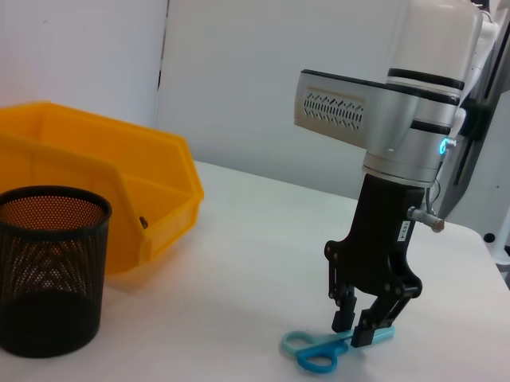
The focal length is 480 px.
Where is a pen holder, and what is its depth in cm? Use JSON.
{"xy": [50, 255], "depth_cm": 33.0}
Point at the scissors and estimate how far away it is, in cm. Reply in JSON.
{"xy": [330, 346], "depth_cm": 41.8}
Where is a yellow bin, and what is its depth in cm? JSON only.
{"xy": [140, 167], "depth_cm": 55.2}
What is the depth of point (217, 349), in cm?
39.9
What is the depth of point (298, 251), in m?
0.600
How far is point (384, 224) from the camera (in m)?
0.354
